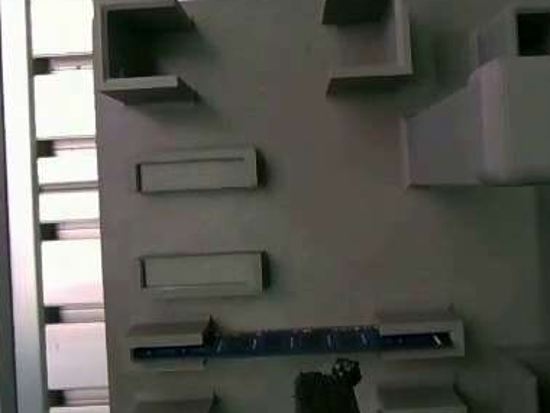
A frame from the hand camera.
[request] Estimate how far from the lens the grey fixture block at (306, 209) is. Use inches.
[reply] 10.4 inches
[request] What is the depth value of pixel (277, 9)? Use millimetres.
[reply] 261 millimetres
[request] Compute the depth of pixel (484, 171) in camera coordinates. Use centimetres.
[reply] 13.1 centimetres
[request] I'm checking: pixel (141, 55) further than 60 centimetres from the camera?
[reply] no
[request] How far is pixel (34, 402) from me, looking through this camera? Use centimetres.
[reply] 28.0 centimetres
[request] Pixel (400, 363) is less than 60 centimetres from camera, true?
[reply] yes
